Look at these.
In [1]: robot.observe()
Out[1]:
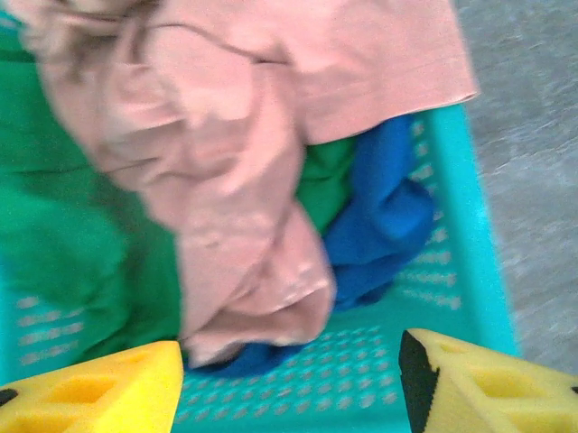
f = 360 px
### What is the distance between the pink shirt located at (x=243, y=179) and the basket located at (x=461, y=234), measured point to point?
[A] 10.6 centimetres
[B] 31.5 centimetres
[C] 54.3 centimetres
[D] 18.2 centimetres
A

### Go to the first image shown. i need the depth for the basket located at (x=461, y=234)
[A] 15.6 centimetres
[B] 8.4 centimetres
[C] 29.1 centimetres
A

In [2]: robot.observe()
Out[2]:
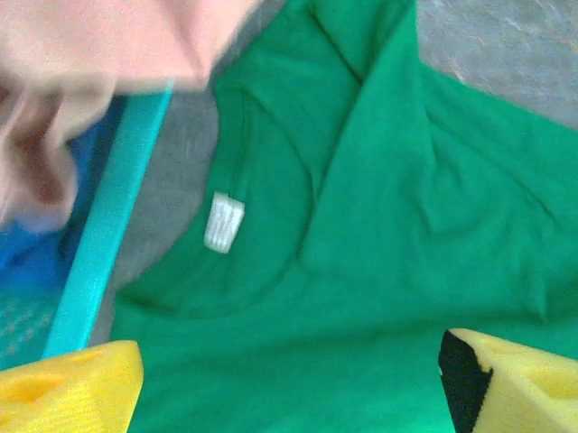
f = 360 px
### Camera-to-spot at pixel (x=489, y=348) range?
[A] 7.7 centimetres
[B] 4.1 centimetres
A

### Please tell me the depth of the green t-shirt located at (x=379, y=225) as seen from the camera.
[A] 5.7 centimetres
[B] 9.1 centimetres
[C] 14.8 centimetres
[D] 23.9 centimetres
D

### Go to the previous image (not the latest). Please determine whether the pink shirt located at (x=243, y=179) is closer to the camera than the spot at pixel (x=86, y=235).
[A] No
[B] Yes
B

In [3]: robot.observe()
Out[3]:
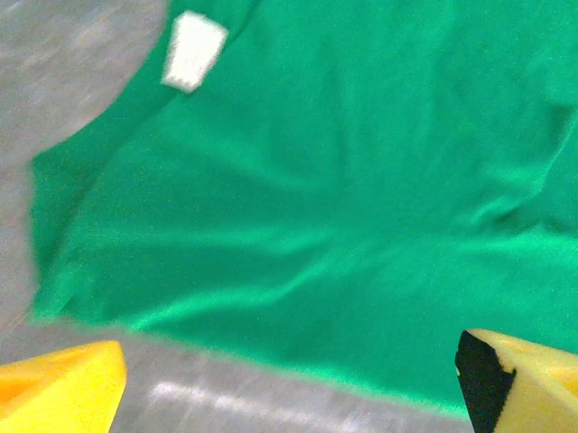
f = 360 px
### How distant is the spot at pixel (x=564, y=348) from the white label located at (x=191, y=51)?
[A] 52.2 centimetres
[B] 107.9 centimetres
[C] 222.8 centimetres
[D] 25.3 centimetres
D

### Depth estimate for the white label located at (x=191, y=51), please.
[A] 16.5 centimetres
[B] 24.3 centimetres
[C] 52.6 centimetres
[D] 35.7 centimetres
A

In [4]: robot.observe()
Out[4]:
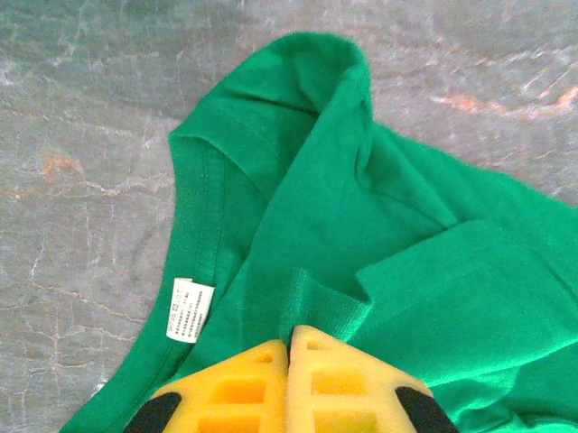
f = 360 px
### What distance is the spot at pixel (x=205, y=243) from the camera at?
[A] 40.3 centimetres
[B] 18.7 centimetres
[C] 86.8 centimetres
B

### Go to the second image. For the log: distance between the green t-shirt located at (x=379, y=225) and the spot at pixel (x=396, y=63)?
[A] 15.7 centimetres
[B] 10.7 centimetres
B

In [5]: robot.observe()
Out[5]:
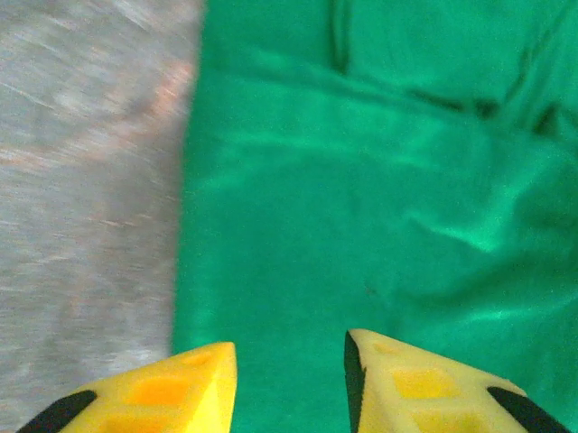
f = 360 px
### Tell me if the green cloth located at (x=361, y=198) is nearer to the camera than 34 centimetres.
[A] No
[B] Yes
B

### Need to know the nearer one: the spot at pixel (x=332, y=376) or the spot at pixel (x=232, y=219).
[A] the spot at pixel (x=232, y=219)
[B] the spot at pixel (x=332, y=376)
A

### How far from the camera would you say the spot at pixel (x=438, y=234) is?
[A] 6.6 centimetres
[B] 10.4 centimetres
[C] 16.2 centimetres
C

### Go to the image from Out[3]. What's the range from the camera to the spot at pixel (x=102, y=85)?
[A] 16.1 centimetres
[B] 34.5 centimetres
A

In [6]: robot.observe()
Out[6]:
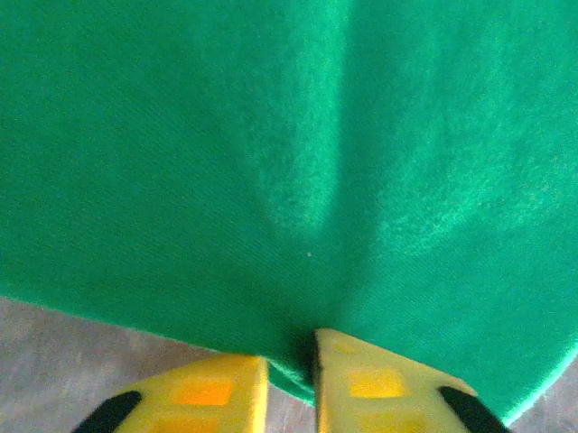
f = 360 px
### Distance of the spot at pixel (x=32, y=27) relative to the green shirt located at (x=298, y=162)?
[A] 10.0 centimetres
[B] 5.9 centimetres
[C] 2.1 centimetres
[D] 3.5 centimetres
B

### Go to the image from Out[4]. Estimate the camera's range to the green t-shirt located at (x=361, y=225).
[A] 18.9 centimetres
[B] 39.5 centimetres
A

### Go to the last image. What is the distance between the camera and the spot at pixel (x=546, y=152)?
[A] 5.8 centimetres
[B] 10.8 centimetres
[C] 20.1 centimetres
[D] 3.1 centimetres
B

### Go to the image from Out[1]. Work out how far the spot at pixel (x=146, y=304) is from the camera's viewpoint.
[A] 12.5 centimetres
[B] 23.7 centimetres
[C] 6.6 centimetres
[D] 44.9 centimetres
B

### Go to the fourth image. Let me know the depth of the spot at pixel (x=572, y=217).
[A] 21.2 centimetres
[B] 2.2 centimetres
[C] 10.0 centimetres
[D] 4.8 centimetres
A

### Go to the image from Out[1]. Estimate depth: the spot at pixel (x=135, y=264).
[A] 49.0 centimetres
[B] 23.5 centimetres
B

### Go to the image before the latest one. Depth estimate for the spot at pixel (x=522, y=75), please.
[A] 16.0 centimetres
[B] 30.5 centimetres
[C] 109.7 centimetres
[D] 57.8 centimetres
A

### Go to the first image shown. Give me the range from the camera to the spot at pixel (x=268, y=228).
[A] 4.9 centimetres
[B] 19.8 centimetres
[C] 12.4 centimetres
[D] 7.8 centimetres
B

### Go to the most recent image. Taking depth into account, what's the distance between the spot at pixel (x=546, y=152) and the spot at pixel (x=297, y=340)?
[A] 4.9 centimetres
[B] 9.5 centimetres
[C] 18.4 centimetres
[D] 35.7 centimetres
B

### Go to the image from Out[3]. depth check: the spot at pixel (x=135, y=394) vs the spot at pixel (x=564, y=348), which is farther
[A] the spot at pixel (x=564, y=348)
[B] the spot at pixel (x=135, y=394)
A

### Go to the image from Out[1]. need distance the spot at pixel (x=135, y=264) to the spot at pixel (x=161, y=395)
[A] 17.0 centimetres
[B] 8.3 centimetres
A

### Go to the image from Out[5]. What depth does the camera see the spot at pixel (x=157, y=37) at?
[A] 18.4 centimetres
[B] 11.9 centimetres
B

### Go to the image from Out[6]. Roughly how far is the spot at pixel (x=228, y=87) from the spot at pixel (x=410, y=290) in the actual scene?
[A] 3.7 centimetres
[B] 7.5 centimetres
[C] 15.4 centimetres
B

